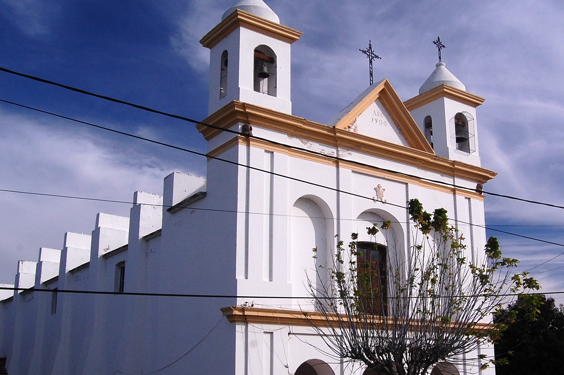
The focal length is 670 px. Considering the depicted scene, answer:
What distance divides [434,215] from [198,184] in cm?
779

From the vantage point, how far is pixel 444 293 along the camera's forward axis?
1554cm

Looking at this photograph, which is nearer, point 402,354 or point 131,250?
point 402,354

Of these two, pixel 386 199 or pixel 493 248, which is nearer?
pixel 493 248

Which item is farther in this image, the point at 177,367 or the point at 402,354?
the point at 177,367

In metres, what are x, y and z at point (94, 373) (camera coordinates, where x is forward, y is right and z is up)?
(20.85, -5.74, -5.72)

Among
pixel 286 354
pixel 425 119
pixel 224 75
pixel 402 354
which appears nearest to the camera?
pixel 402 354

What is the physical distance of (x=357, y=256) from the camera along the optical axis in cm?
1530

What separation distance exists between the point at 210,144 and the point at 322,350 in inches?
235

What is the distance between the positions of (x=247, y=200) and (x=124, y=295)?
698 centimetres

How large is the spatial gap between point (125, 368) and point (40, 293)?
1064cm

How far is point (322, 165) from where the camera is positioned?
692 inches

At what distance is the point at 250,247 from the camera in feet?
51.0

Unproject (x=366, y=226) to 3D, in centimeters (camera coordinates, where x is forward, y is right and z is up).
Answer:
(1814, 233, -108)

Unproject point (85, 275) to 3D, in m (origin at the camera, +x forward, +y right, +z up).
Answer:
(24.88, -7.11, -3.21)

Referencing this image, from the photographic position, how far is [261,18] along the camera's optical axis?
17586 mm

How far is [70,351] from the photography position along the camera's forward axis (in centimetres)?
2378

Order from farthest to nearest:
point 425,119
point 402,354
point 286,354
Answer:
point 425,119
point 286,354
point 402,354

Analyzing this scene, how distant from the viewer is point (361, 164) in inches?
707

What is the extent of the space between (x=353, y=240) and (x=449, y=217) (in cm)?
435

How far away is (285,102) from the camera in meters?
17.4

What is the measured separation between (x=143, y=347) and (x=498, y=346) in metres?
18.5

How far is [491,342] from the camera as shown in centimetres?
1691
